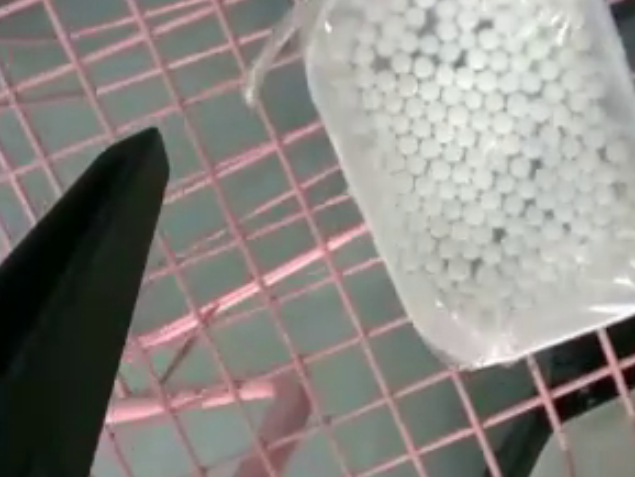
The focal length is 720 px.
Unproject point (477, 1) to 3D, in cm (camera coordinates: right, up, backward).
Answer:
(3.0, 4.5, -13.2)

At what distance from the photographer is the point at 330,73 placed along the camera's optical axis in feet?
0.460

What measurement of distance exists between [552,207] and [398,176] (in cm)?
3.1

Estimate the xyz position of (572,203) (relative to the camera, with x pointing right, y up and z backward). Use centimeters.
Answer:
(5.0, 0.7, -13.8)

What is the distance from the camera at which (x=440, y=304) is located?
150 millimetres

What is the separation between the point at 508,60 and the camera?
0.134 meters

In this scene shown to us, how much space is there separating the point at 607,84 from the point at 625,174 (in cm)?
1.8

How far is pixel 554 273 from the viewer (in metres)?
0.143

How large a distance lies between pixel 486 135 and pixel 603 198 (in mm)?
26

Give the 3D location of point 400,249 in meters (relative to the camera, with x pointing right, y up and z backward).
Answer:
(0.017, -0.002, -0.147)

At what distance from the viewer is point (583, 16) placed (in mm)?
131

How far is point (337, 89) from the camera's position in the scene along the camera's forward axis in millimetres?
141

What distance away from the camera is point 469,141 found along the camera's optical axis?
0.449ft

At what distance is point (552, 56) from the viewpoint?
132 millimetres

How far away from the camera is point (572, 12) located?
131 millimetres
